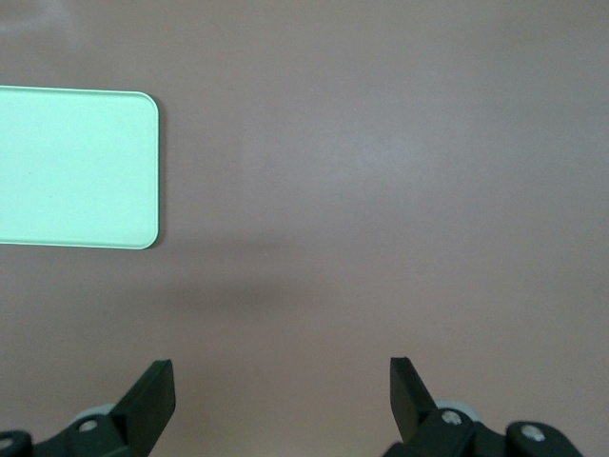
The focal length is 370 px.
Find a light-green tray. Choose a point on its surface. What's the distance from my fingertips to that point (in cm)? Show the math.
Where the fingertips would meet: pixel (282, 364), depth ≈ 16.4 cm
Light-green tray: pixel (79, 149), depth ≈ 62.8 cm
Forward = object depth - fingertip depth = 62.8 - 16.4 = 46.4 cm
Right of the fingertips ≈ -38.1 cm
Down from the fingertips ≈ -19.7 cm
Straight-line distance = √(forward² + right² + down²) = √(46.4² + (-38.1)² + (-19.7)²) = 63.2 cm
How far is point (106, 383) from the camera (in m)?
0.679
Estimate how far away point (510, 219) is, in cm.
63.9
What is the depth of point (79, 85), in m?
0.618
